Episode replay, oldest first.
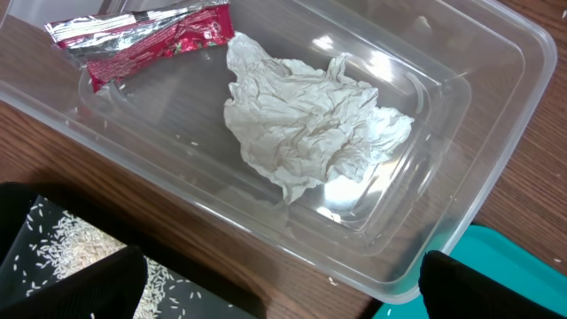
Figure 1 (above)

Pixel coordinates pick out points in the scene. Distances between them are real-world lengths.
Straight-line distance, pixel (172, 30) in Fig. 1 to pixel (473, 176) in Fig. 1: 24.0 centimetres.
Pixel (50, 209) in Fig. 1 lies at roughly 28.0 centimetres from the camera.
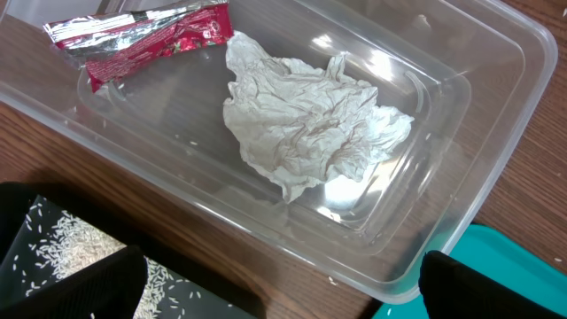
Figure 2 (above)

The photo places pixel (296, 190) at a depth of 25.1 centimetres.
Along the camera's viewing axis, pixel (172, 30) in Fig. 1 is 22.6 centimetres out.
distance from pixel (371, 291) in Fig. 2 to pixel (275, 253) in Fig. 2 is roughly 12.5 centimetres
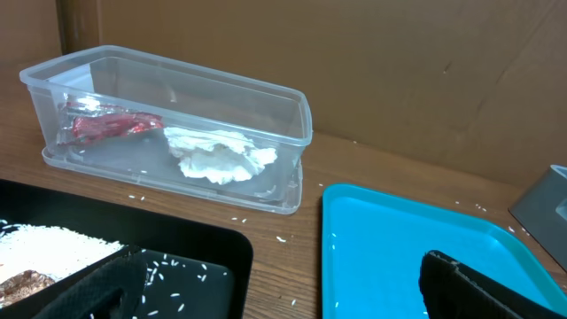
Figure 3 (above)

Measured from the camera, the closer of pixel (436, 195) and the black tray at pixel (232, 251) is the black tray at pixel (232, 251).
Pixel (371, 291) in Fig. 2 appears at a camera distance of 17.6 centimetres.
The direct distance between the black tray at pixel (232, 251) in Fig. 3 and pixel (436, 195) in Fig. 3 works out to 39.4 centimetres.
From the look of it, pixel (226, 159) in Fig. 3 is 35.3 centimetres from the camera.
